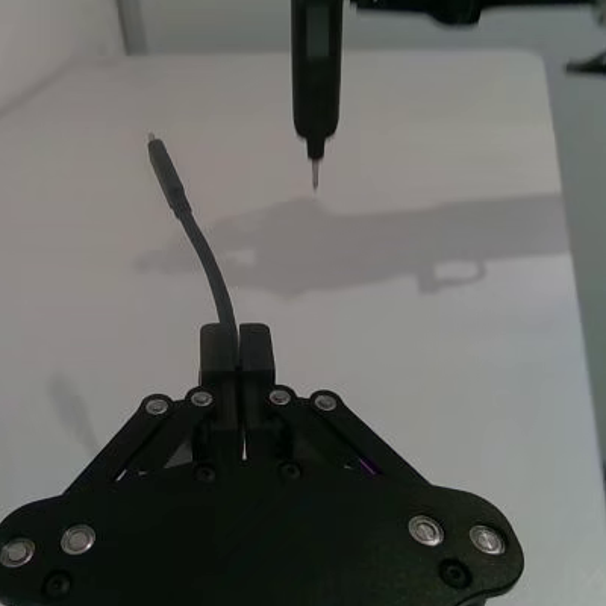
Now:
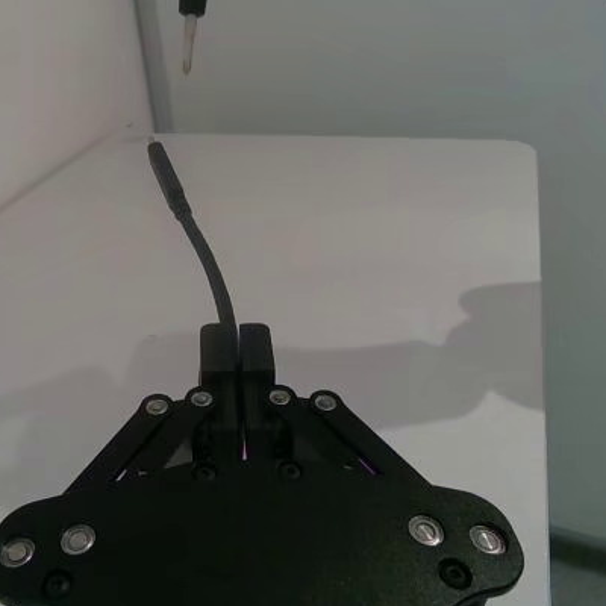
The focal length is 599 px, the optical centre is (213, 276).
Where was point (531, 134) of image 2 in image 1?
[526, 45]
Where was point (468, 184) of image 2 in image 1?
[471, 93]
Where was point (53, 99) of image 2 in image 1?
[14, 14]
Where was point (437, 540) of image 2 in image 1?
on the gripper
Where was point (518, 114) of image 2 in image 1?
[515, 23]
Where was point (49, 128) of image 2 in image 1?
[11, 46]
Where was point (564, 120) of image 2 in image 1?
[562, 29]
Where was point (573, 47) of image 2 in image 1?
out of view
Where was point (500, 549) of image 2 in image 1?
on the gripper
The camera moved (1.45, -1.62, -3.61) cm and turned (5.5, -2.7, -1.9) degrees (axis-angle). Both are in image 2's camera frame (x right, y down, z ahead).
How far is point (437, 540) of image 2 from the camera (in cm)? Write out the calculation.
In image 1: it moves with the camera, so can't triangulate
Estimated depth: about 10.0 cm
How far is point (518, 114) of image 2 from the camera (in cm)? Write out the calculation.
In image 1: (515, 23)
Lens distortion: small
With the camera's turn undone = (515, 23) rotated by (-5.5, 2.7, 1.9) degrees = (547, 93)
Disparity in x = 547 - 518 = 29 px
Pixels from centre = 547 - 213 = 334 px
Depth = (focal length * move right - pixels from centre * move ahead) / disparity = (599 * 1.45 - 334 * (-3.61)) / 29 = (868.55 - (-1205.74)) / 29 = 2074.29 / 29 = 71.5 cm
